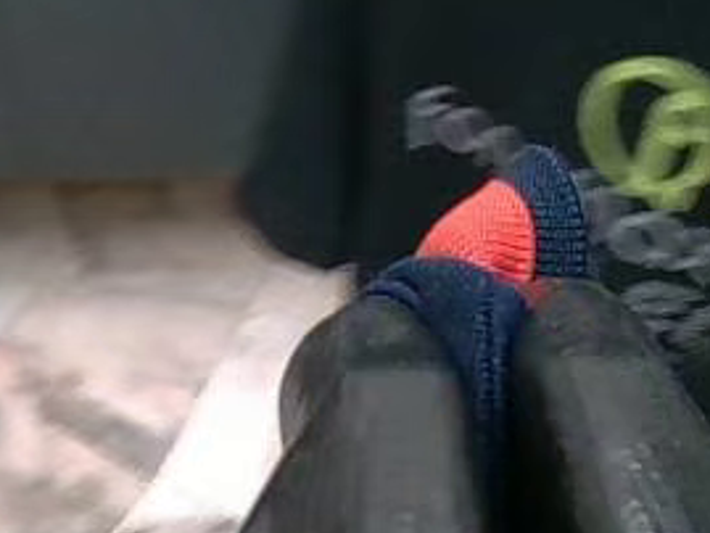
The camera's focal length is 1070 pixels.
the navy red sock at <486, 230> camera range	9.7 centimetres.
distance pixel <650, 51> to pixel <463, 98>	10.9 centimetres.
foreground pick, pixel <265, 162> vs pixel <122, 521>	Pixel <265, 162>.
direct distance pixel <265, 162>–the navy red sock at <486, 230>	58.2 centimetres.
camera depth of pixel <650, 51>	49.6 centimetres.
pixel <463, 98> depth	57.3 centimetres.
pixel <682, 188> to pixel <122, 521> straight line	80.9 centimetres.
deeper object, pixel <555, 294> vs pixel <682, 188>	Pixel <682, 188>.
